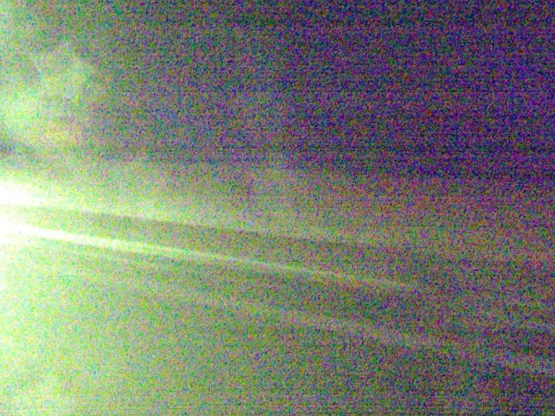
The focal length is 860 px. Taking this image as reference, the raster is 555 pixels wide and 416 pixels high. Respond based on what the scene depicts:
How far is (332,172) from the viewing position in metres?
7.74

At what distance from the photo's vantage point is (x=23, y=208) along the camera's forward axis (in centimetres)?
1111

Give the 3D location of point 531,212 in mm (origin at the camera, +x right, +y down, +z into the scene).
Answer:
(1886, 27, 6395)

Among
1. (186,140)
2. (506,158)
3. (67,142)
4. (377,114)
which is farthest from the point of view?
(67,142)

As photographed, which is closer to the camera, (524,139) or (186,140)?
(524,139)

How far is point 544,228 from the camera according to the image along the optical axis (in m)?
6.36

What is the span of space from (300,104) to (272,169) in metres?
2.74

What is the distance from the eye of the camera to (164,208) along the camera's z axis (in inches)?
361

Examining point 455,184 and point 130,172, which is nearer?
point 455,184

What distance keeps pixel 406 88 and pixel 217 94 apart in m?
2.98

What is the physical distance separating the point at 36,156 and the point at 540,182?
22.4ft

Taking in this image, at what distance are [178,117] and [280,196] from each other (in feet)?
14.3

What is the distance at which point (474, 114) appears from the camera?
9133mm

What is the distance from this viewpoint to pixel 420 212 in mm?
7050

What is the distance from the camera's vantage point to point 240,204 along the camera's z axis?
849 cm

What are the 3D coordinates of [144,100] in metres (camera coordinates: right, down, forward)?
(-1.96, -1.55, 12.71)

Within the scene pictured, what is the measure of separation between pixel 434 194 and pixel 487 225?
499mm

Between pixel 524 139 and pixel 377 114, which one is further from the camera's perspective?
pixel 377 114

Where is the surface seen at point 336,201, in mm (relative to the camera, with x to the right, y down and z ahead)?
(517, -69, 7631)

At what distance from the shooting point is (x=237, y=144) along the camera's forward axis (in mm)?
10170

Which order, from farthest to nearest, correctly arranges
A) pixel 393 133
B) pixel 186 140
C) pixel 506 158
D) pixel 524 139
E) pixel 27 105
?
pixel 27 105
pixel 186 140
pixel 393 133
pixel 524 139
pixel 506 158

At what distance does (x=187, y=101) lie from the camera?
12.0 m

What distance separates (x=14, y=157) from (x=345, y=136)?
189 inches
